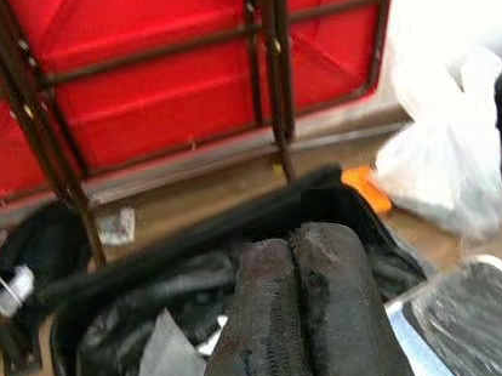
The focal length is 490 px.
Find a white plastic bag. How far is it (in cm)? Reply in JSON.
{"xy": [438, 169], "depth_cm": 98.2}
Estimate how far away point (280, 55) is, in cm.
80.5
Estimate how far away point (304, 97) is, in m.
0.977
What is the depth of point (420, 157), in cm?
99.0
